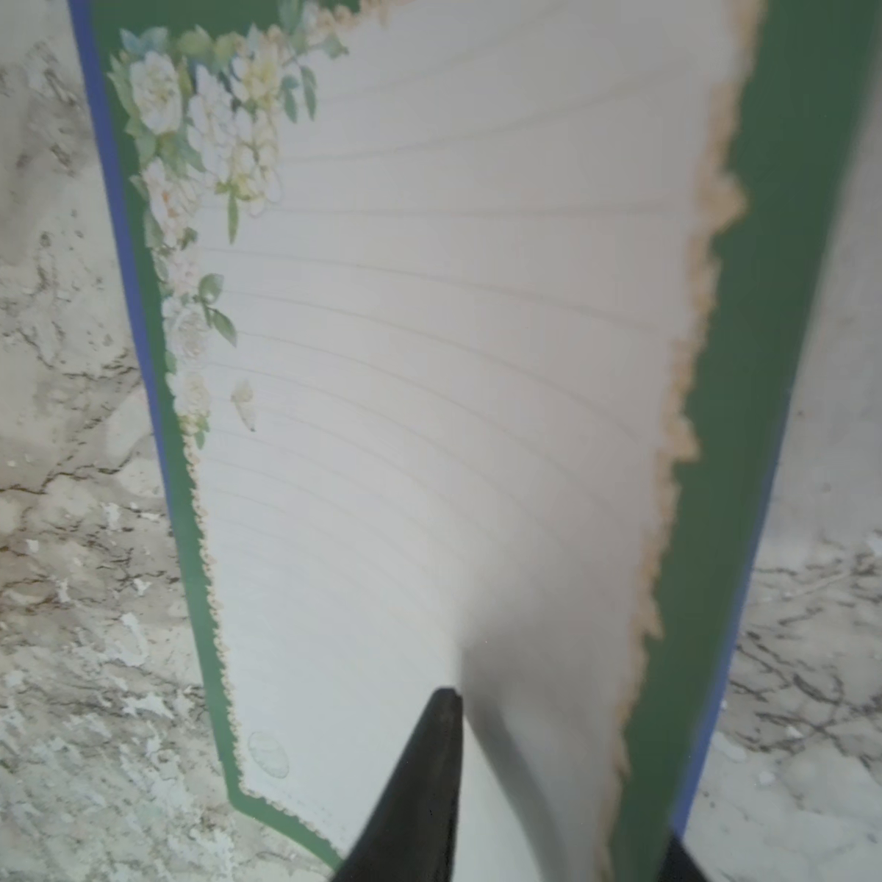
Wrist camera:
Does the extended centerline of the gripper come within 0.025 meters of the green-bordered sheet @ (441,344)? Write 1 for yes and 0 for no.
0

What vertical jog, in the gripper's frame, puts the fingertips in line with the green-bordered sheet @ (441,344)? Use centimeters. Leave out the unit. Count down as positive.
-5.5

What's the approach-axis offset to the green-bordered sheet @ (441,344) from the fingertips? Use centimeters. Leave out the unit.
4.6

